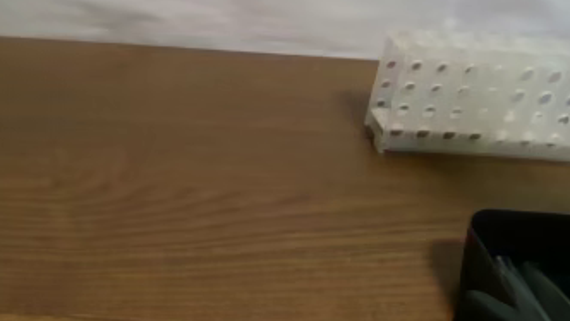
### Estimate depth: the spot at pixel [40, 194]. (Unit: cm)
37.1 cm

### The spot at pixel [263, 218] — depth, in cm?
39.3 cm

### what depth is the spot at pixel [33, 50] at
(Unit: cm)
55.4 cm

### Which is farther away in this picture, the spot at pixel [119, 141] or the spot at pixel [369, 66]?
the spot at pixel [369, 66]

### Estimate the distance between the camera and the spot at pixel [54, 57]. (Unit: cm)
55.0 cm

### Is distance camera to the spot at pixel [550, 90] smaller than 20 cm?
nope

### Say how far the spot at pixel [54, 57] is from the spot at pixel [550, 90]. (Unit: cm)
45.5 cm

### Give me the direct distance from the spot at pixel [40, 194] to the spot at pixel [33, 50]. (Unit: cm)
25.1 cm

